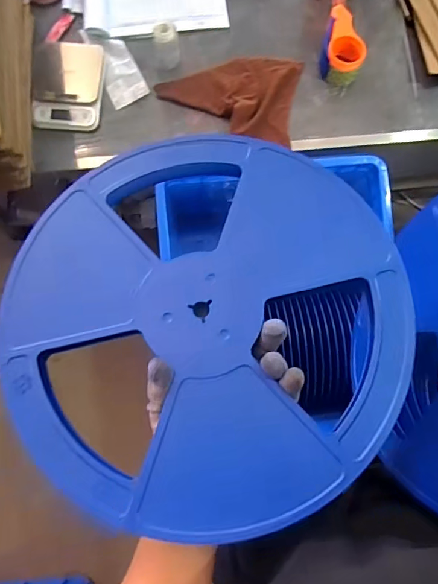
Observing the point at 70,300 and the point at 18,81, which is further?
the point at 18,81

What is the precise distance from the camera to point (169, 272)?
0.352 metres

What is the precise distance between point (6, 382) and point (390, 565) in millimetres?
292

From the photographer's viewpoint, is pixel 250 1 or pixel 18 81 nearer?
pixel 18 81

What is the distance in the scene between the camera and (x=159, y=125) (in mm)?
981

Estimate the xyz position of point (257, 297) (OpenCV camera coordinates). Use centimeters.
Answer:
(3.1, 0.4, 34.2)

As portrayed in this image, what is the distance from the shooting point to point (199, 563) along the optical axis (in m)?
0.332

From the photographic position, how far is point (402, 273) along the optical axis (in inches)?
13.36

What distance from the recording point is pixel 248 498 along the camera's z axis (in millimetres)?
296

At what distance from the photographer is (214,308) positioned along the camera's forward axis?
1.121 ft

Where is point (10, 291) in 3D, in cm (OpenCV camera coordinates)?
(-17.1, 0.0, 35.1)

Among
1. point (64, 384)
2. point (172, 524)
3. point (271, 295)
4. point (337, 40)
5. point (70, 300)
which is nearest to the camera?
point (172, 524)

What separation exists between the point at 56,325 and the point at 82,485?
137 millimetres

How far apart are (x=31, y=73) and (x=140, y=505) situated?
3.098ft

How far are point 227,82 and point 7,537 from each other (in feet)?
5.157

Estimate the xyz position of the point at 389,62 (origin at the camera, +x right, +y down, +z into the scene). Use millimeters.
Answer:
(398, -536, 997)

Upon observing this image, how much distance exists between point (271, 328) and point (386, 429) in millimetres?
108

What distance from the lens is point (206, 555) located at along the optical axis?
335mm

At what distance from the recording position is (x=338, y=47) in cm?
94.8

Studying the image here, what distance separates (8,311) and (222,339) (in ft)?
0.577

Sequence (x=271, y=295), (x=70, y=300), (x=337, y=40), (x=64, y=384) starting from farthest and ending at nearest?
(x=64, y=384)
(x=337, y=40)
(x=70, y=300)
(x=271, y=295)

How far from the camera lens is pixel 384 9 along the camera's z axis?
1025 millimetres

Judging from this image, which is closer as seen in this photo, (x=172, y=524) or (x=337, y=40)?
(x=172, y=524)
